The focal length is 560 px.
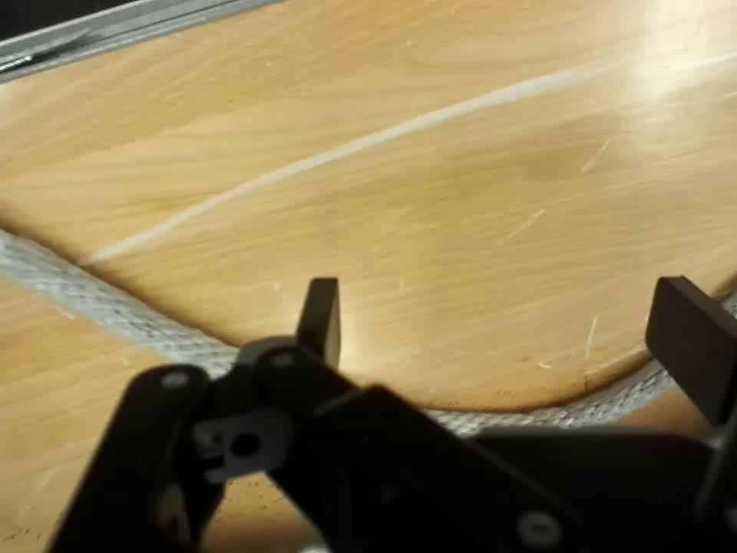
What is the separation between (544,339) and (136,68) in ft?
0.734

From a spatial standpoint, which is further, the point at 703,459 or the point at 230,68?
the point at 230,68

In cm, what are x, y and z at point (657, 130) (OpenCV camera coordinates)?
(13.3, -6.7, 25.2)

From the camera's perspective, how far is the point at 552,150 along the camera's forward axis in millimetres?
250

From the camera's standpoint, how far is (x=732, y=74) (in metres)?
0.247

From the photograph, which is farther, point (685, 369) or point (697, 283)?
point (697, 283)

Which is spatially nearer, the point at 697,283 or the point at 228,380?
the point at 228,380

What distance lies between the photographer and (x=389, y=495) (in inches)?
3.15

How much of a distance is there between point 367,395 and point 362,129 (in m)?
0.166

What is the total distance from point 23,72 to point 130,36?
42mm

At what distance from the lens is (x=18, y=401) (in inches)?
10.93

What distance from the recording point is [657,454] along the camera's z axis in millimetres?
87

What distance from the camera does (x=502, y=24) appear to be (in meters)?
0.229

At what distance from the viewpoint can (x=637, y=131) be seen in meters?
0.251

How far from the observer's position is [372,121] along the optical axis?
0.777 feet

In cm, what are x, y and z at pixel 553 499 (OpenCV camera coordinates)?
(2.3, 2.8, 6.9)
